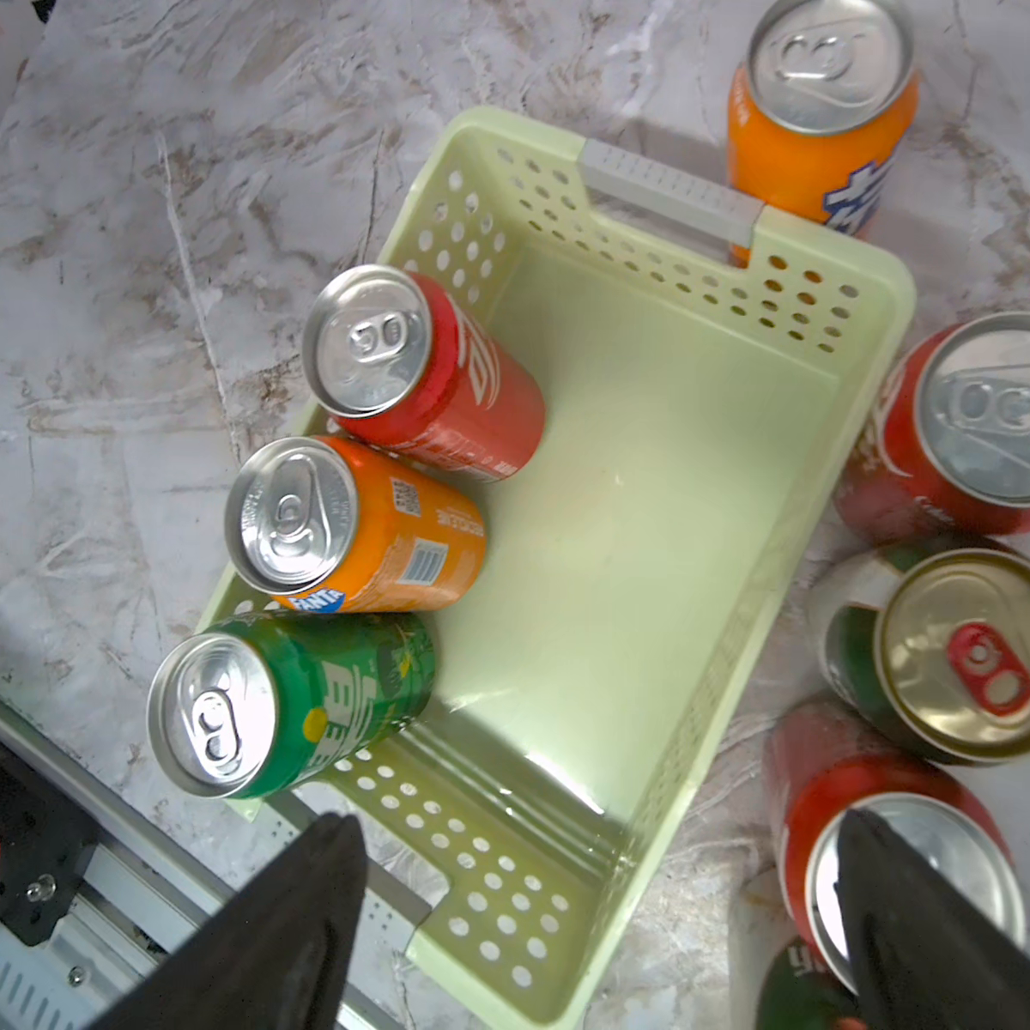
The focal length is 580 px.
The red can seen at column 420, row 384 stays put; if you carried the pale green basket seen at column 706, row 370 there, would you move it right or left across the image?
Left
Does the green can seen at column 277, row 692 measure under 12 centimeters across? True or false?
True
The pale green basket seen at column 706, row 370 is where the green can seen at column 277, row 692 has to end up. Which way does it move, left or right?
Right
Holding the camera still, in which sideways direction must the orange can seen at column 346, row 530 be moved to be centred in the image?
Right
